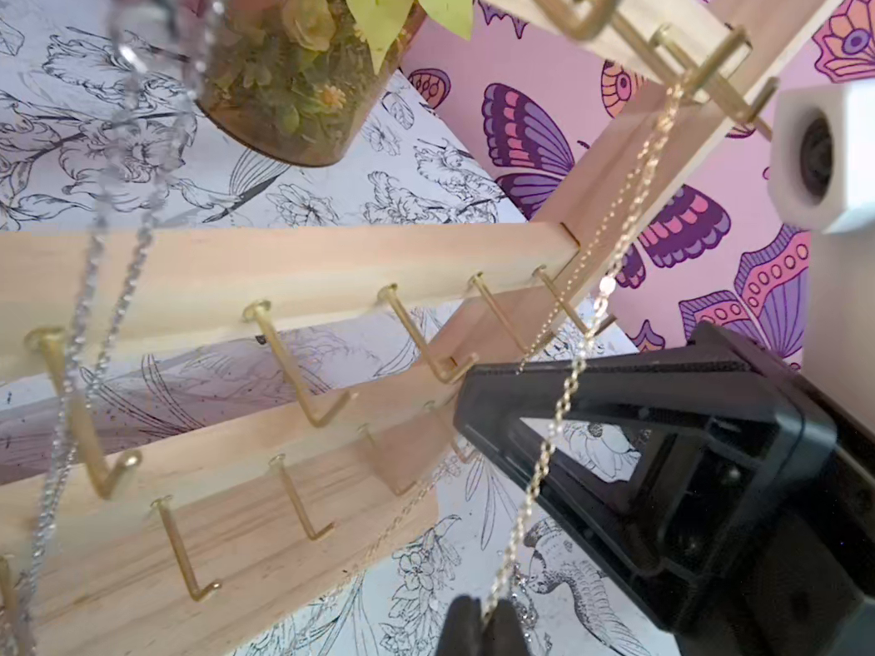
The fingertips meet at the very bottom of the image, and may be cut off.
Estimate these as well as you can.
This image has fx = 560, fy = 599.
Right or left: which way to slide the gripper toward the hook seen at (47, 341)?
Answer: Left, judging by the image.
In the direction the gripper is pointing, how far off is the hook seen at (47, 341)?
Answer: It's 31 millimeters.
